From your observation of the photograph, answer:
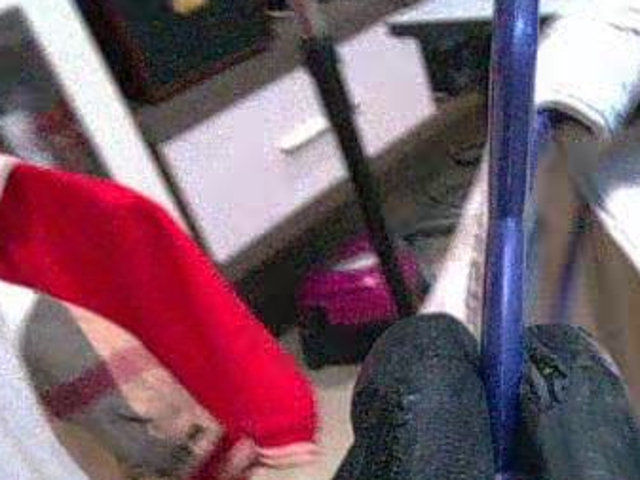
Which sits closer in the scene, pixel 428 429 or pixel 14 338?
pixel 428 429

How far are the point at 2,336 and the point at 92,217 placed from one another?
74 mm

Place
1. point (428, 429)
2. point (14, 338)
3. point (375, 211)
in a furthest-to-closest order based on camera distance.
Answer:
point (375, 211) > point (14, 338) > point (428, 429)

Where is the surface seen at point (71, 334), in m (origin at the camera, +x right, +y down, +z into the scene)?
(-0.125, 0.049, 0.406)

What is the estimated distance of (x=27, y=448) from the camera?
1.362ft

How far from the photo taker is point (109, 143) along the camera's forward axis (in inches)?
41.17

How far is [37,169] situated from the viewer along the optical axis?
16.35 inches

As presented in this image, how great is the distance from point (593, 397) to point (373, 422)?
21 millimetres

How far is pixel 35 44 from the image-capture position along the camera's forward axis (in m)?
0.976

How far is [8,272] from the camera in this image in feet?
1.406

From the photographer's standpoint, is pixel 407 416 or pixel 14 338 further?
pixel 14 338

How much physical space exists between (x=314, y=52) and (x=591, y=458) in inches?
24.58

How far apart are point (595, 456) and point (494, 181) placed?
37 millimetres

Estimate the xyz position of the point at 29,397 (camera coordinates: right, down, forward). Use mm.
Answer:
(-147, 81, 408)

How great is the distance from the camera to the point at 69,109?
1018mm

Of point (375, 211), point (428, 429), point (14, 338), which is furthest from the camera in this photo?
point (375, 211)

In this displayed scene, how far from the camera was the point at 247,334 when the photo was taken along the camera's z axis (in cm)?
45.5

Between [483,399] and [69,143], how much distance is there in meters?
1.028

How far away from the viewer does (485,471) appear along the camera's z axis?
6.4cm

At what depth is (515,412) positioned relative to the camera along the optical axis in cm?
7.7

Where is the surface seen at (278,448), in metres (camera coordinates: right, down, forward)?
(-0.025, 0.129, 0.472)
